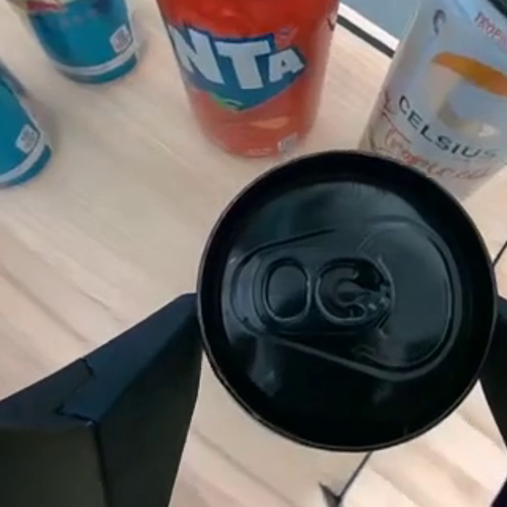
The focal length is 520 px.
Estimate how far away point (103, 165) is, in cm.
26.2
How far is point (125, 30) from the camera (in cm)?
24.8
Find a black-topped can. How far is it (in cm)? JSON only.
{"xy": [347, 292], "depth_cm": 9.7}
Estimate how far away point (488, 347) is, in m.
0.09
